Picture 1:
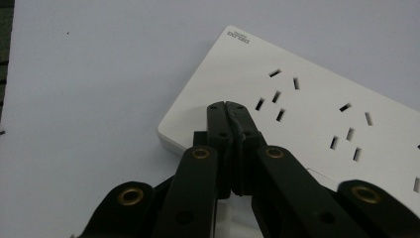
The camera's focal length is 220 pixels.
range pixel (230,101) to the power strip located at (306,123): 0.044 m.
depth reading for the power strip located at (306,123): 0.117 m.
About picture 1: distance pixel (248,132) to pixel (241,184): 0.019 m.
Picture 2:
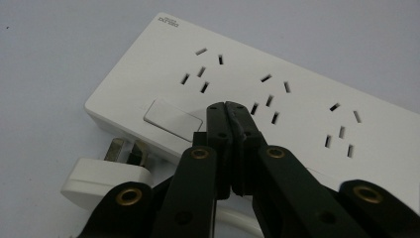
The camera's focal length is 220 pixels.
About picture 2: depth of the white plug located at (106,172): 0.095 m.
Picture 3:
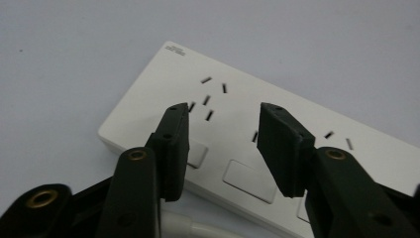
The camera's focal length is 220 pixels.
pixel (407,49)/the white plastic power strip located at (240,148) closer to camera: The white plastic power strip located at (240,148).
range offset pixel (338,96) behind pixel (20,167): 0.048 m.
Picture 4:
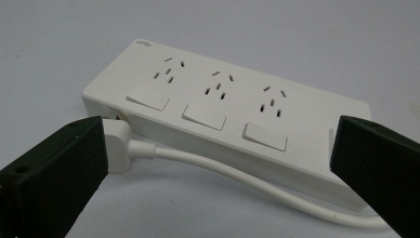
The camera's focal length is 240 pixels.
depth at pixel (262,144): 0.157 m.
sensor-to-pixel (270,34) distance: 0.299 m.
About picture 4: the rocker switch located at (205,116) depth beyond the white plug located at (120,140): 0.029 m.
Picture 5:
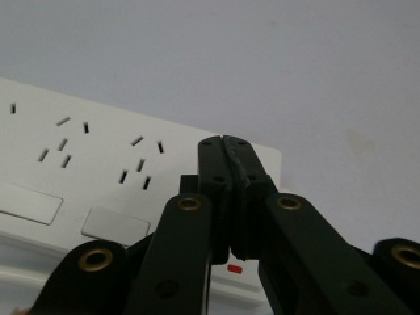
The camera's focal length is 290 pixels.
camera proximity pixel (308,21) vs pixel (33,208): Pixel (33,208).
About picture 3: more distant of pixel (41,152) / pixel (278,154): Pixel (41,152).
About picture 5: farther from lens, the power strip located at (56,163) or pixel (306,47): Pixel (306,47).
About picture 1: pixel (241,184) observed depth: 0.080 m.
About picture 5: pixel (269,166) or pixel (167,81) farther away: Pixel (167,81).
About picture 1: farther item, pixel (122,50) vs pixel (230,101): Pixel (122,50).
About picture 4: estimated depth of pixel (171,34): 0.277 m.
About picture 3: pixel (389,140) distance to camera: 0.140 m.
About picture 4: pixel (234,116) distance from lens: 0.171 m.
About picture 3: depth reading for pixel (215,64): 0.154 m.
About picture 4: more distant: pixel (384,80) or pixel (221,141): Pixel (384,80).
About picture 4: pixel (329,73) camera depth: 0.259 m.
